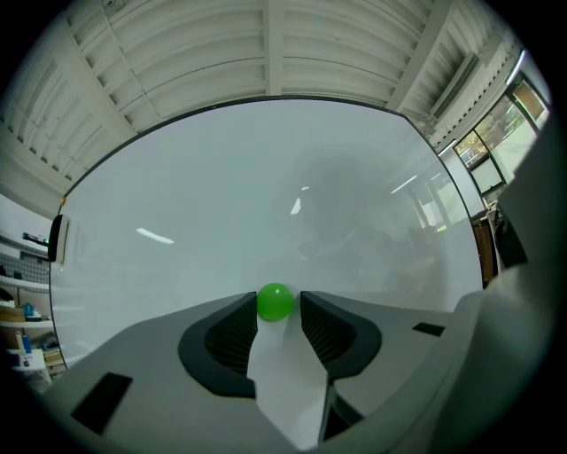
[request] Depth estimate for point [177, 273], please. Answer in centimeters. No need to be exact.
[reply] Around 11 centimeters.
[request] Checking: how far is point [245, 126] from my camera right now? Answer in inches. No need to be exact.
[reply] Depth: 7 inches.
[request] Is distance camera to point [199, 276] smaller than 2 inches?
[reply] no
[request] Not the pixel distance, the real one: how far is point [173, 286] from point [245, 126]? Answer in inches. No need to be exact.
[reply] It comes to 9 inches.
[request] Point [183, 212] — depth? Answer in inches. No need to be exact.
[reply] Around 5 inches.
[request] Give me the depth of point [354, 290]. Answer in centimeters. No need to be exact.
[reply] Maybe 11 centimeters.
